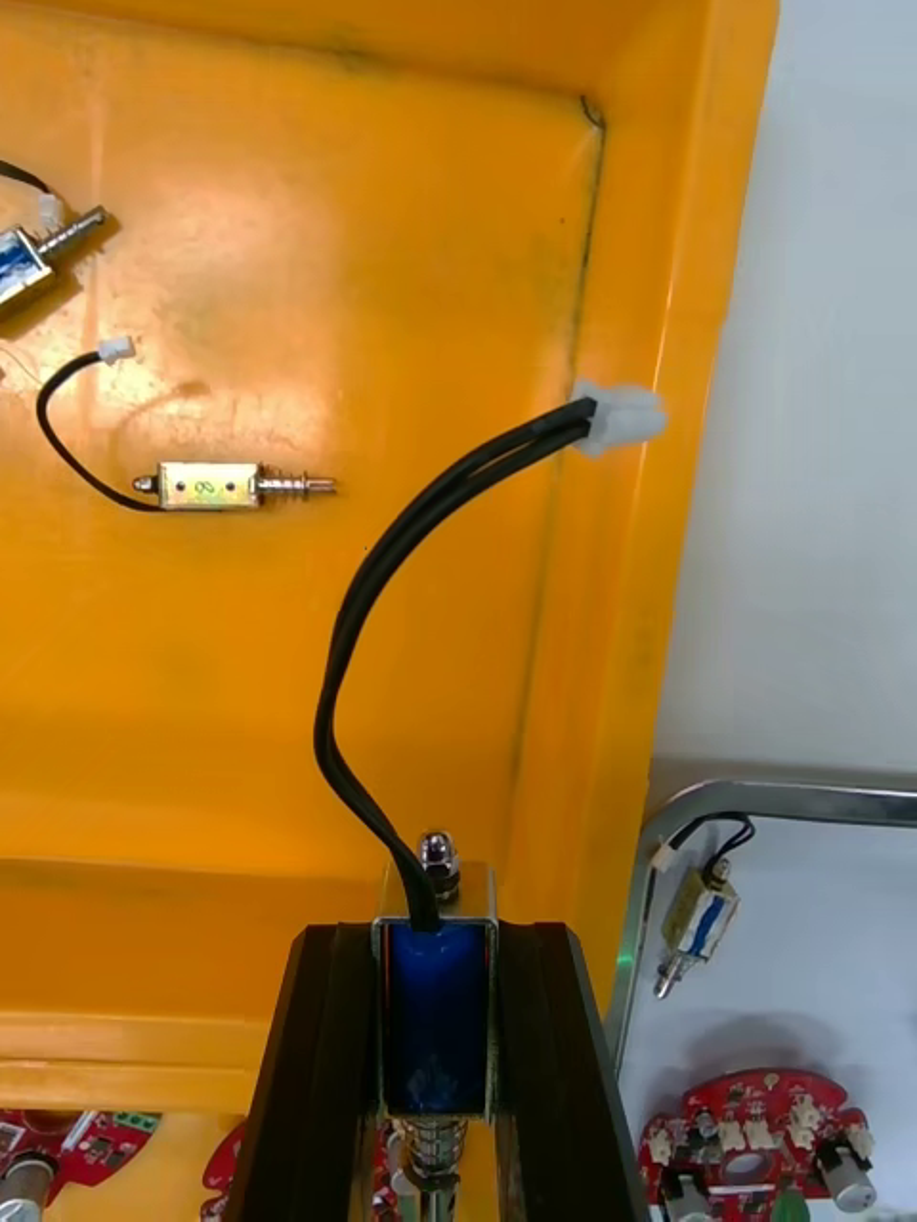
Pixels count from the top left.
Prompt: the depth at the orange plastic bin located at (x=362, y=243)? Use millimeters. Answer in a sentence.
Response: In this image, the depth of the orange plastic bin located at (x=362, y=243) is roughly 234 mm.

